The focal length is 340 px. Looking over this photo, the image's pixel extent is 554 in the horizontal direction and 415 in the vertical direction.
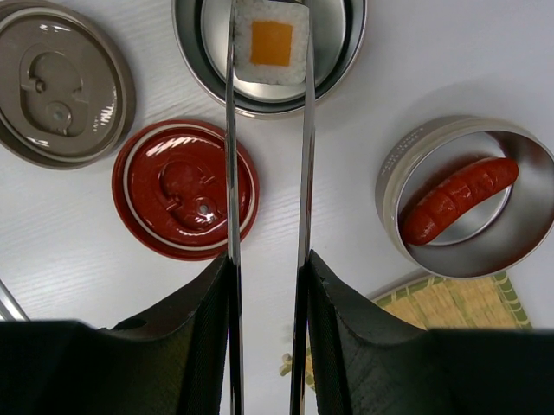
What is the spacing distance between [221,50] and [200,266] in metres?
0.181

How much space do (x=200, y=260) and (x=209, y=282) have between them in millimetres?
186

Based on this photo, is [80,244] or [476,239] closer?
[476,239]

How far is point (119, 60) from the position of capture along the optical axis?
0.240 m

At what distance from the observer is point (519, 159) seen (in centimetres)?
24.4

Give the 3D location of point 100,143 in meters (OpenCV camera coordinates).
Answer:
(-0.137, -0.052, 0.263)

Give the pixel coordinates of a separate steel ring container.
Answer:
(393,169)

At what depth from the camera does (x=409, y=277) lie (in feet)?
1.006

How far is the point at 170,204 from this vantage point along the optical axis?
11.03 inches

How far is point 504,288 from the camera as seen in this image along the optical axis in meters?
0.290

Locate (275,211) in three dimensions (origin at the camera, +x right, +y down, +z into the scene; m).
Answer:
(-0.001, 0.001, 0.287)

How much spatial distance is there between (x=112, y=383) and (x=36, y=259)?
33.8 centimetres

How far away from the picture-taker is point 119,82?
0.247 meters

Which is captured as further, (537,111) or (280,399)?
(280,399)

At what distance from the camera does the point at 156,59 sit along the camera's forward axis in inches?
9.73

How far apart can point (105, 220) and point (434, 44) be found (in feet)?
0.973

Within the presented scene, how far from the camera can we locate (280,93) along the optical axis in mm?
234

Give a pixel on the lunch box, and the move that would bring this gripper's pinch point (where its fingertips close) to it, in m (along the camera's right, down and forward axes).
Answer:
(351, 60), offset (0.047, -0.109, 0.050)

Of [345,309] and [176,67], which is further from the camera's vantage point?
[176,67]
